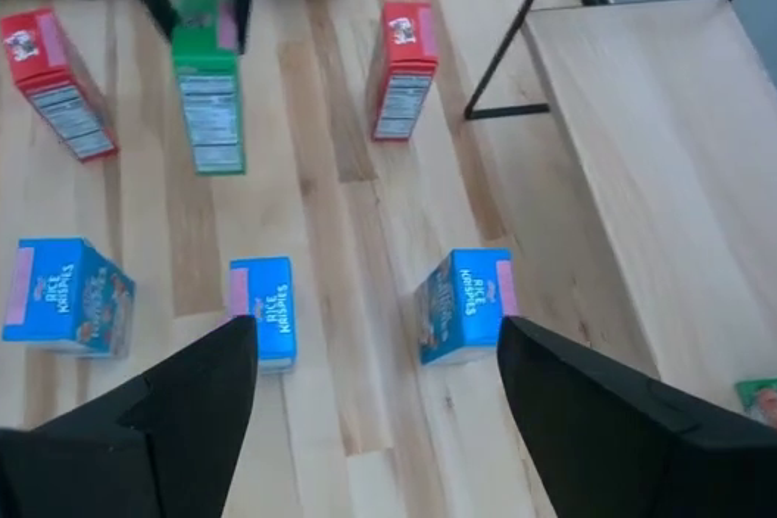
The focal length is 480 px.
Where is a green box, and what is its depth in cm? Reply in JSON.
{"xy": [205, 56], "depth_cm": 30.7}
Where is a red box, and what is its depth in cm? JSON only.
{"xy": [405, 62], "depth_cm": 41.2}
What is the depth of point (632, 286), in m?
0.33
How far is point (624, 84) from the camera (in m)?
0.39
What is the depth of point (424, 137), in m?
0.53
